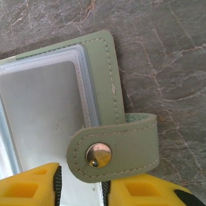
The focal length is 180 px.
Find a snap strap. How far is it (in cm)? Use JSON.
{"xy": [125, 148], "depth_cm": 7.0}
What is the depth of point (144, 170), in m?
0.073
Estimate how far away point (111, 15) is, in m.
0.086
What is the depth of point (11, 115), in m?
0.115
